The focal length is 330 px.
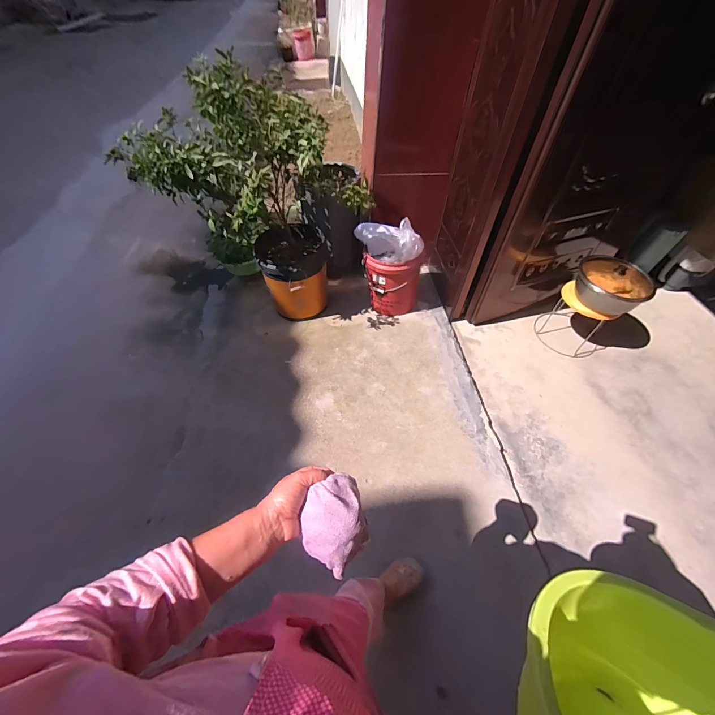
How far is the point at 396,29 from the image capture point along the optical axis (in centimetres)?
130.4

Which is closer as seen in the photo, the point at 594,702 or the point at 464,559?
the point at 594,702

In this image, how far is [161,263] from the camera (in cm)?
237.7

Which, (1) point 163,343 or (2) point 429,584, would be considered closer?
(2) point 429,584

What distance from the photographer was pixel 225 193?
4.881ft

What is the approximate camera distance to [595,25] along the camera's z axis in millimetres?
960

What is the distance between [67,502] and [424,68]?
2.39 meters

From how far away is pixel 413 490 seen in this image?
4.325ft

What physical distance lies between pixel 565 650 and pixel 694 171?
88.78 inches

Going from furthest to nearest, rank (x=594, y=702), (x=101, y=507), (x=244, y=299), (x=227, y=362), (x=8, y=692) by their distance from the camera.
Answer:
(x=244, y=299) → (x=227, y=362) → (x=101, y=507) → (x=594, y=702) → (x=8, y=692)

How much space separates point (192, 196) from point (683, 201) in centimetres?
255.7

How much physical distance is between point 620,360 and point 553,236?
825mm

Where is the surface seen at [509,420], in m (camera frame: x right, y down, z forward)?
(0.711, 0.294, 1.546)

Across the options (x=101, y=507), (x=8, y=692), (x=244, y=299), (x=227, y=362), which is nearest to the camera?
(x=8, y=692)

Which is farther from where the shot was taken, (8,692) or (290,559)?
(290,559)

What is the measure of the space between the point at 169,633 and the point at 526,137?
5.304 ft

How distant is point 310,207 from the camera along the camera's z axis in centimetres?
181.5

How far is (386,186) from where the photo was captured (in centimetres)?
212.9

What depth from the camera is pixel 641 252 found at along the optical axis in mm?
2170

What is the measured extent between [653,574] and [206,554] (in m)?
1.65

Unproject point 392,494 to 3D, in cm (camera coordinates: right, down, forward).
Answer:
(13.8, 54.4, 131.5)

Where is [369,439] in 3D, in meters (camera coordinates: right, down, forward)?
(0.051, 0.365, 1.470)

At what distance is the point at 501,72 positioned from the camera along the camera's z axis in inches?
49.03
